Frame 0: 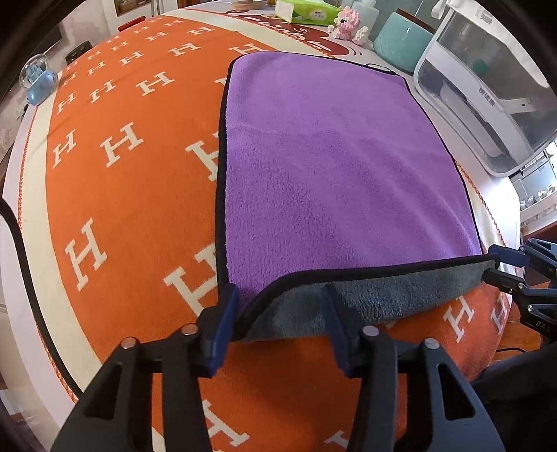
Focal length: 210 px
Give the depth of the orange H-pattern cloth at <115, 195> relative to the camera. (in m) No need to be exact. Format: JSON {"value_m": 0.14}
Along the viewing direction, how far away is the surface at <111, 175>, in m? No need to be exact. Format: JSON {"value_m": 0.15}
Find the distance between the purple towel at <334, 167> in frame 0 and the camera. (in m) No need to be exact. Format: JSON {"value_m": 0.17}
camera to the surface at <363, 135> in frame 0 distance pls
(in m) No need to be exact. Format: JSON {"value_m": 0.19}
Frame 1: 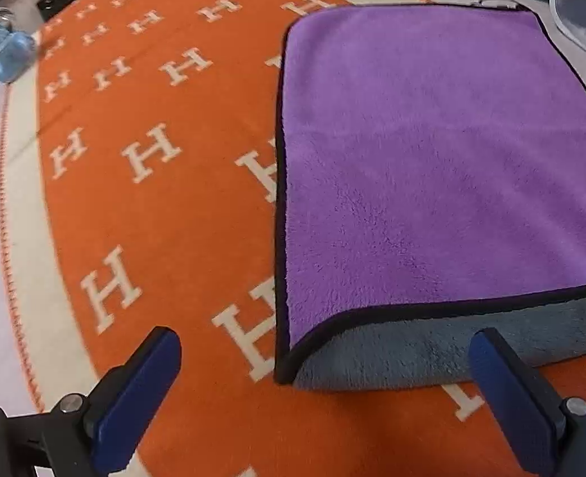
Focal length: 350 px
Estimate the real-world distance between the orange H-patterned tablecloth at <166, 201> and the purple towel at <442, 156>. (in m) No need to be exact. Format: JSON {"value_m": 0.19}
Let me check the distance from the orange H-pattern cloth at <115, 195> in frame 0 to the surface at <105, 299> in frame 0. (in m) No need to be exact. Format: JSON {"value_m": 0.09}
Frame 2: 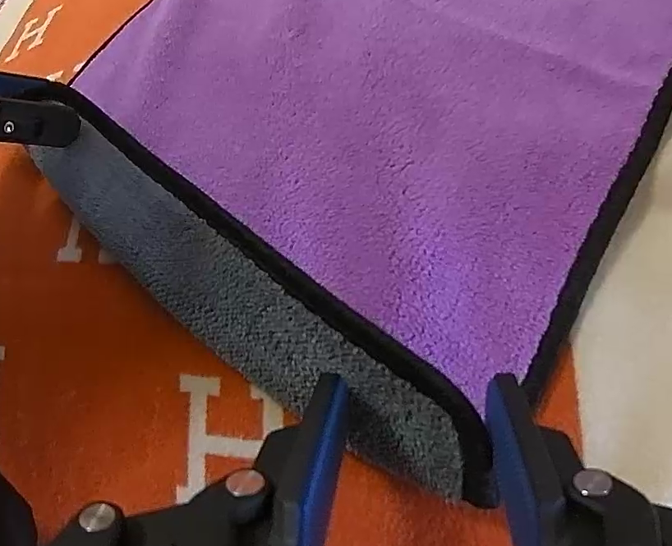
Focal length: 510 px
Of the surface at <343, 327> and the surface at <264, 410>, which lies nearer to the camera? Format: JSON {"value": "surface at <343, 327>"}
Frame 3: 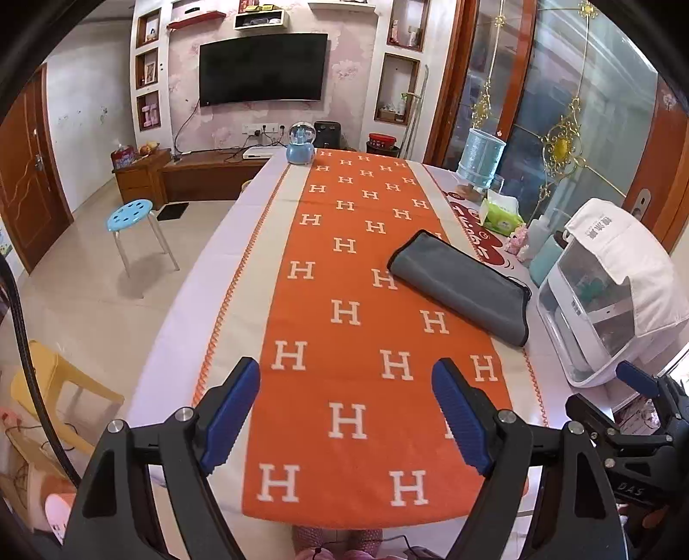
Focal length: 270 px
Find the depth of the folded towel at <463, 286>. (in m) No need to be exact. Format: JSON {"value_m": 0.47}
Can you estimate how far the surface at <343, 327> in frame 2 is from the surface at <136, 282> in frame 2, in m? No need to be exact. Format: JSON {"value_m": 0.10}
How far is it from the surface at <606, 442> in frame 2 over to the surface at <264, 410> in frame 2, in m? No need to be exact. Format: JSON {"value_m": 0.11}
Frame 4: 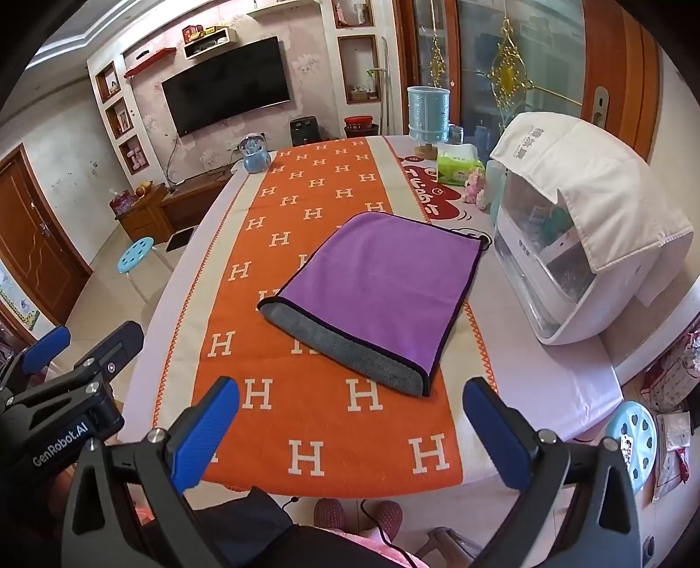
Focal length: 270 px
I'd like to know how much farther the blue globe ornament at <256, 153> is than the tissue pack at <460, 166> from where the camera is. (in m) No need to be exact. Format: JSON {"value_m": 0.21}
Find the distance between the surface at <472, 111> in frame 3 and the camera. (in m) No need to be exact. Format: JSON {"value_m": 1.10}
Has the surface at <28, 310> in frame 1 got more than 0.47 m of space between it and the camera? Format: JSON {"value": false}
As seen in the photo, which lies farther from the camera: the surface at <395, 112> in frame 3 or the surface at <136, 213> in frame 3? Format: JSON {"value": "surface at <395, 112> in frame 3"}
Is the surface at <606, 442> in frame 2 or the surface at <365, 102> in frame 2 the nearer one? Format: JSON {"value": "surface at <606, 442> in frame 2"}
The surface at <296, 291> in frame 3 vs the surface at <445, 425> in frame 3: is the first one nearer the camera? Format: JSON {"value": false}
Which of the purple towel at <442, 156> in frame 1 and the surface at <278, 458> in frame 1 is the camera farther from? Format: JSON {"value": "purple towel at <442, 156> in frame 1"}
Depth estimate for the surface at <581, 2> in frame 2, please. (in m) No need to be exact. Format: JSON {"value_m": 0.18}
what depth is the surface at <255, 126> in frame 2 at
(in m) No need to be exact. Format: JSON {"value_m": 0.20}
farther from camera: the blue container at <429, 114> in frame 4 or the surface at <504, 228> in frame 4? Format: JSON {"value": "blue container at <429, 114> in frame 4"}
